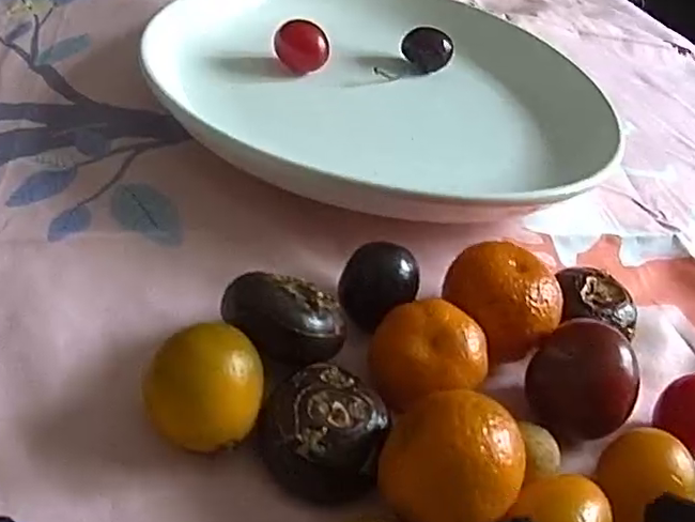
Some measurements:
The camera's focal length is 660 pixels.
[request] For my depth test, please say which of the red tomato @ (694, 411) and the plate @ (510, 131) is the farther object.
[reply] The plate
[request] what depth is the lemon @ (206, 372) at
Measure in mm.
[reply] 178 millimeters
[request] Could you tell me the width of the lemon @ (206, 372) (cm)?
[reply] 3.3 centimeters
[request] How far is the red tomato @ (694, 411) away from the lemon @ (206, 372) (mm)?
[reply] 165 millimeters
